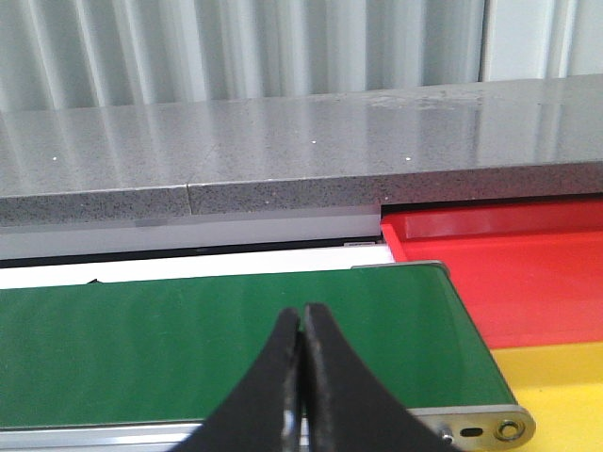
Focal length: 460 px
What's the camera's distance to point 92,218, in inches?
Roughly 21.4 inches
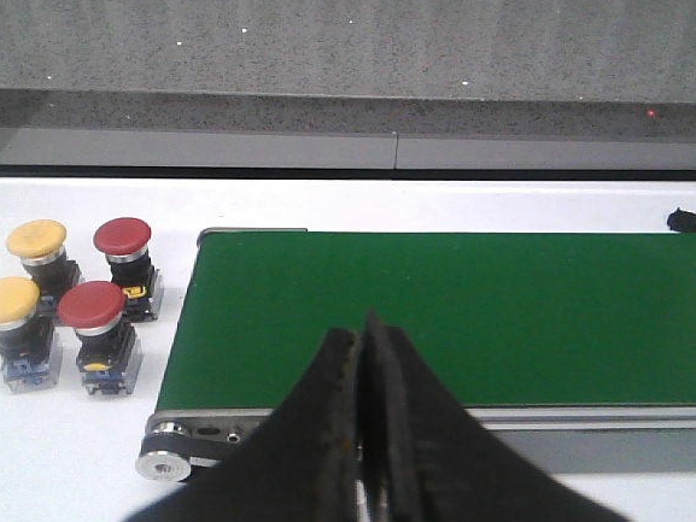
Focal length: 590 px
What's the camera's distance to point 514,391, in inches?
Roughly 13.3 inches
